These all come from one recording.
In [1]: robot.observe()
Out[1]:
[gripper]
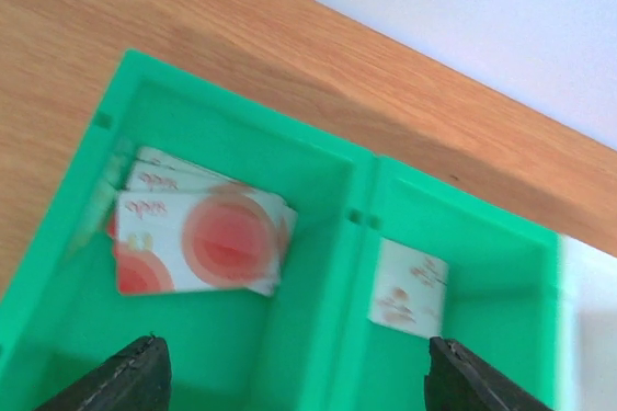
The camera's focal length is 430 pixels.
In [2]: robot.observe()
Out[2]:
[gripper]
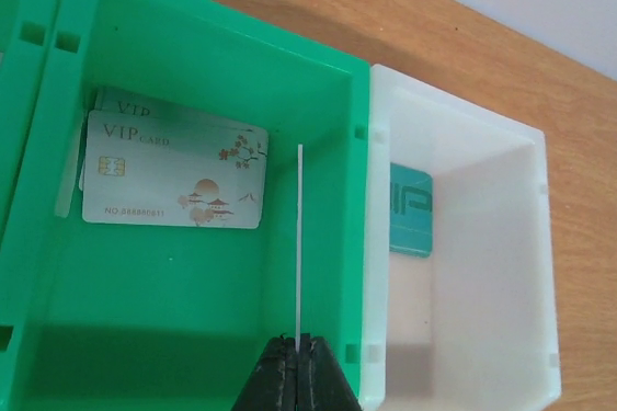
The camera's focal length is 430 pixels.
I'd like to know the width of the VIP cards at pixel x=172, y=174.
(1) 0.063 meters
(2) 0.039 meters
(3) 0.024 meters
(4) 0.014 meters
1
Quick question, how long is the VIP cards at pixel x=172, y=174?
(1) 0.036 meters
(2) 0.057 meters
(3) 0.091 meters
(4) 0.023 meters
3
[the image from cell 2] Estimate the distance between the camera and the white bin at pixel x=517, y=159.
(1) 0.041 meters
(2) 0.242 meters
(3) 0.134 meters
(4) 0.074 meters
2
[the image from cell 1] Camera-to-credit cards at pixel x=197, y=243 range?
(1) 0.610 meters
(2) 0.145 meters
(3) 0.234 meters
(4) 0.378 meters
3
